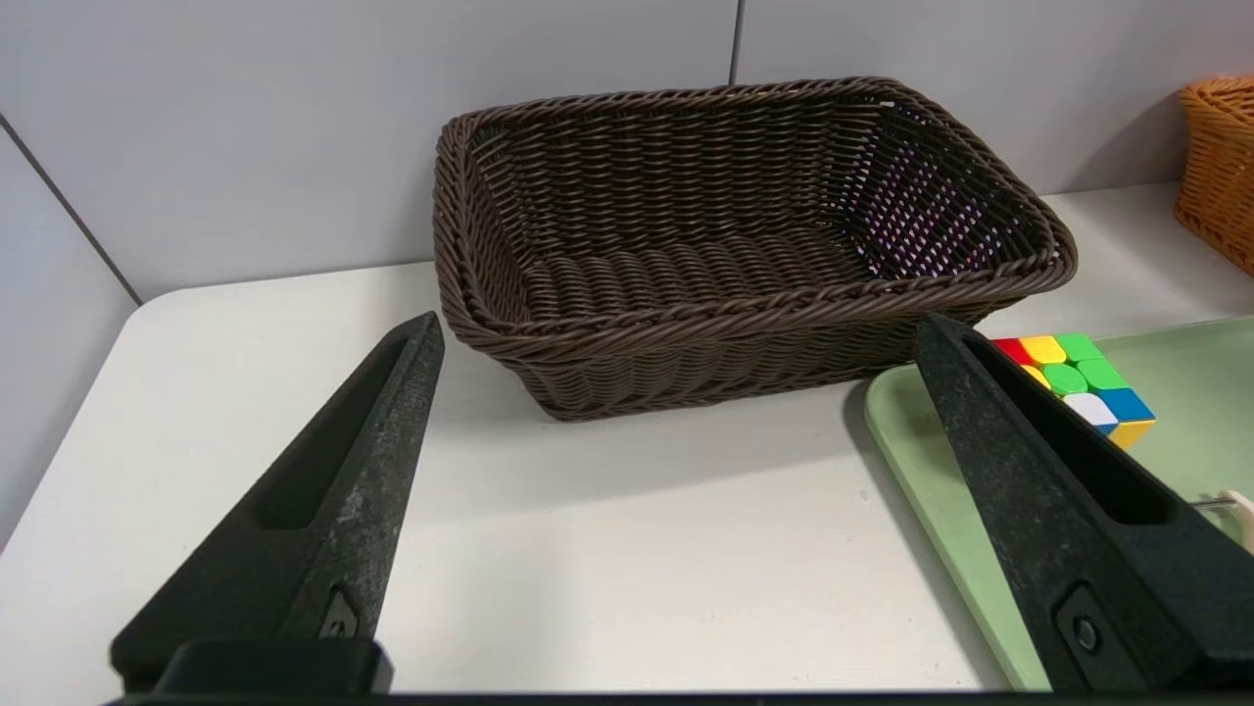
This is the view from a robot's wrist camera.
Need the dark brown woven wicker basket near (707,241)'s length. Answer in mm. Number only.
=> 296
